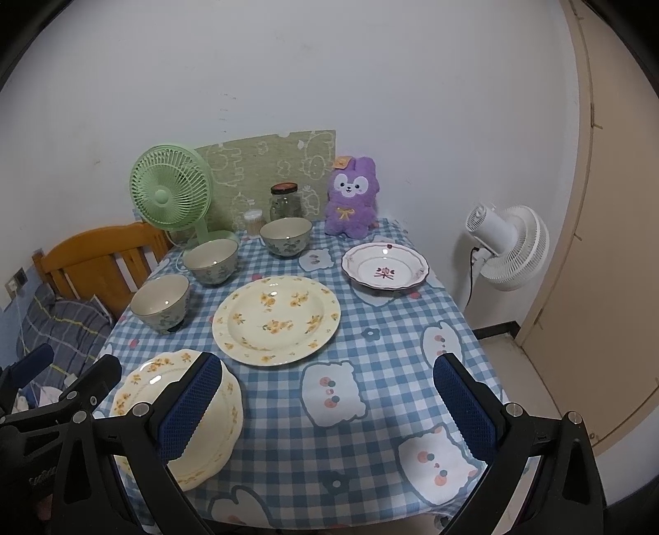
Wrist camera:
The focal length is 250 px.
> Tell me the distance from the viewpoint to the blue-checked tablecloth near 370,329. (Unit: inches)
15.6 inches
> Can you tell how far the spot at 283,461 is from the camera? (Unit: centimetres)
23.3 centimetres
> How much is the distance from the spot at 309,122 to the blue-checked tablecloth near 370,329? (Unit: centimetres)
55.3 centimetres
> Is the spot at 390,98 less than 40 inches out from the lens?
yes
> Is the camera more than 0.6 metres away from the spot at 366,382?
no
